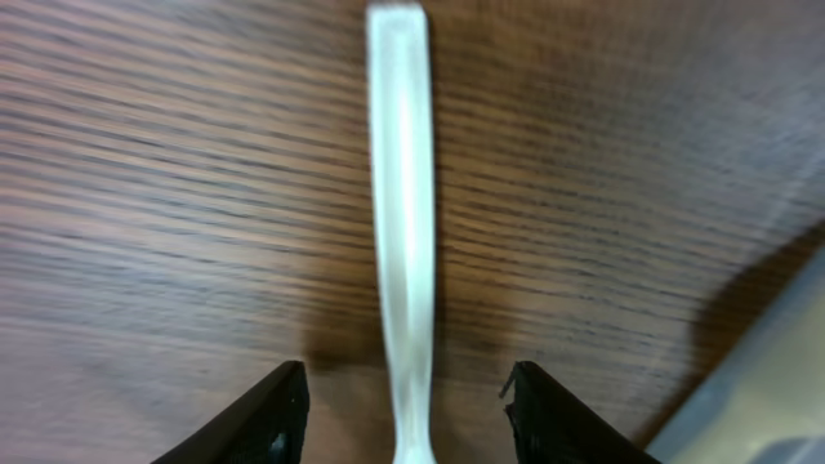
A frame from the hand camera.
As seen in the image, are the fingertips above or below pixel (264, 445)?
above
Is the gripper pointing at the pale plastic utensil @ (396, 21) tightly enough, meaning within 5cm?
no
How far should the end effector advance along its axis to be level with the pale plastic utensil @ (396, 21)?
about 0.6cm
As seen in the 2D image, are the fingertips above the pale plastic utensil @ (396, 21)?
no
